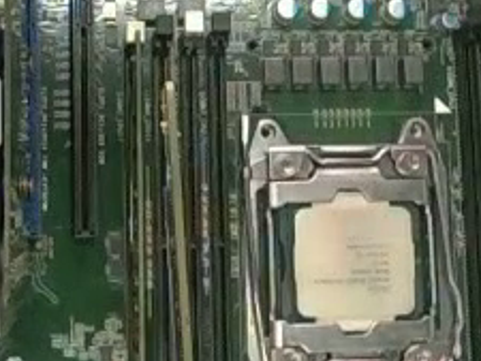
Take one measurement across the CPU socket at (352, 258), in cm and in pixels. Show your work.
True size ≈ 7.7 cm
Edges: (242, 262), (451, 256)
Size in pixels = √((451 − 242)² + (262 − 256)²) = 209 px
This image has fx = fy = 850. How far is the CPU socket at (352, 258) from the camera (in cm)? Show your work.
Depth = focal length × true size ÷ size in pixels = 850 × 7.7 ÷ 209 = 31.3 cm
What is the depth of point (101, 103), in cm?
31.0
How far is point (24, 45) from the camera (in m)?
0.279
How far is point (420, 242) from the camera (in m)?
0.308
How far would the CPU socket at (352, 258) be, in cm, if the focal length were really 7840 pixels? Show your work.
Depth = focal length × true size ÷ size in pixels = 7840 × 7.7 ÷ 209 = 288.8 cm
